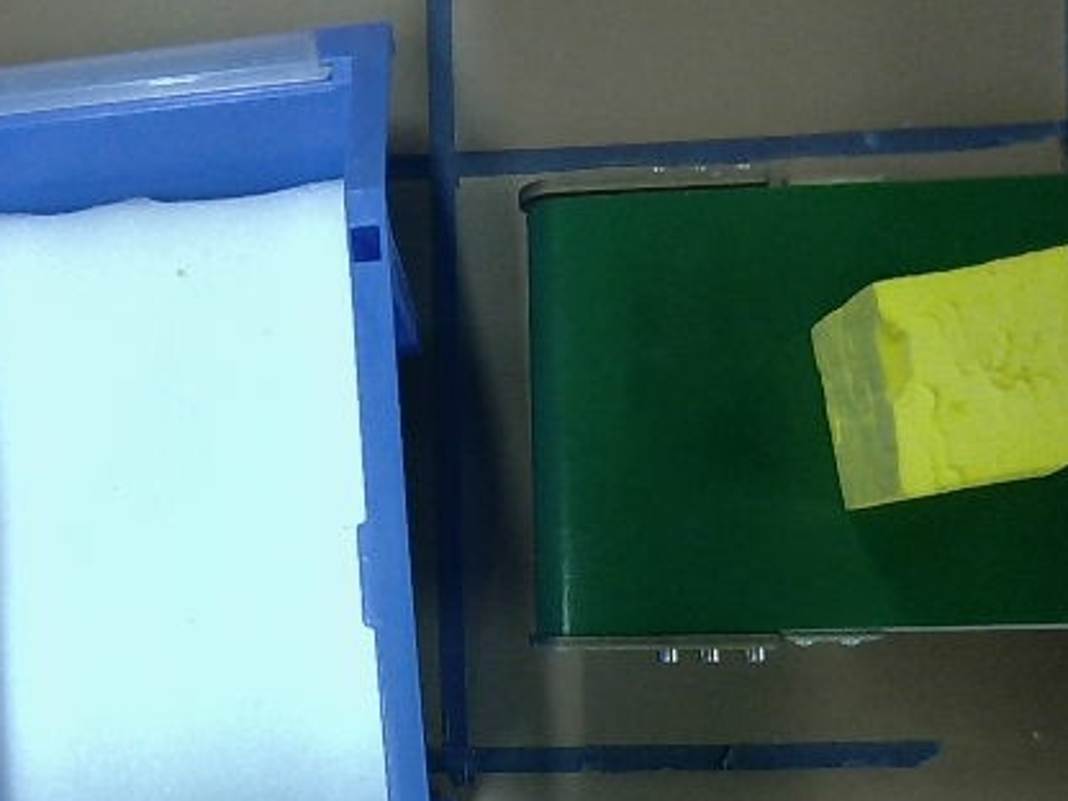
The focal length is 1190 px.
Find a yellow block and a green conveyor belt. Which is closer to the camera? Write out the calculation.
Yellow block: pixel (964, 378), depth ≈ 33.0 cm
Green conveyor belt: pixel (691, 514), depth ≈ 39.5 cm
Comparison: 33.0 < 39.5
Answer: yellow block
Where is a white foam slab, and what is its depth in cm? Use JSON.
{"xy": [170, 691], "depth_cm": 45.0}
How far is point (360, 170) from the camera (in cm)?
34.8
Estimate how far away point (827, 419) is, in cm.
39.0
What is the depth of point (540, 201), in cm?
40.4
